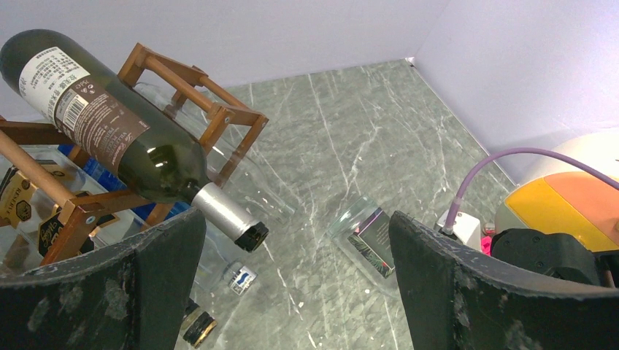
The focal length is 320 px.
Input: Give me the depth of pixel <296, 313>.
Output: around 18.1 in
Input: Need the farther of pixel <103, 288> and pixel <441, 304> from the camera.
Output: pixel <441, 304>
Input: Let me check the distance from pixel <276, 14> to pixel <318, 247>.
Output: around 17.0 in
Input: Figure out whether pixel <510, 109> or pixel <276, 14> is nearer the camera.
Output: pixel <276, 14>
